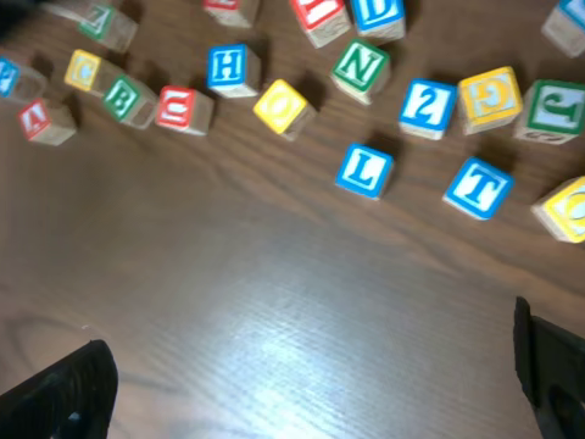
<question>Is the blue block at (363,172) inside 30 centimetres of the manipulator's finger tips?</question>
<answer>Yes</answer>
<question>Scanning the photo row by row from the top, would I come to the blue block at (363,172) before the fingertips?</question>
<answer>Yes</answer>
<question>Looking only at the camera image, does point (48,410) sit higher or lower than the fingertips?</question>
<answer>Lower</answer>
